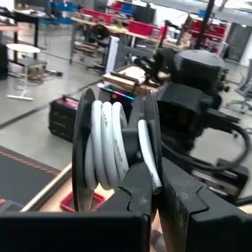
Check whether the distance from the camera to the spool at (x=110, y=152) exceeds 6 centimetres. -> yes
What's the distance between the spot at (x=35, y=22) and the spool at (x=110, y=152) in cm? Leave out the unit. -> 526
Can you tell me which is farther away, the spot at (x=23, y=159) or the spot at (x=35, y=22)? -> spot at (x=35, y=22)
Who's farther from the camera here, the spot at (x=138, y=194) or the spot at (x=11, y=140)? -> spot at (x=11, y=140)
